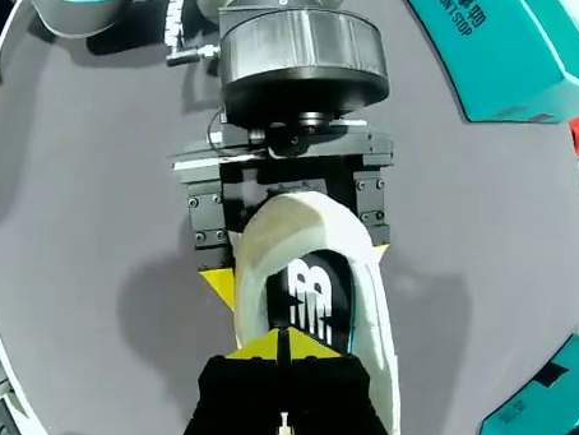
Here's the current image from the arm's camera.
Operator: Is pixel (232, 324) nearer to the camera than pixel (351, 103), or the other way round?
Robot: Pixel (351, 103)
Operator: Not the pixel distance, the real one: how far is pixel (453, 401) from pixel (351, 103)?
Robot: 0.338 metres
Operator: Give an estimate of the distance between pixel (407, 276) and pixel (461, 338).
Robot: 0.110 metres
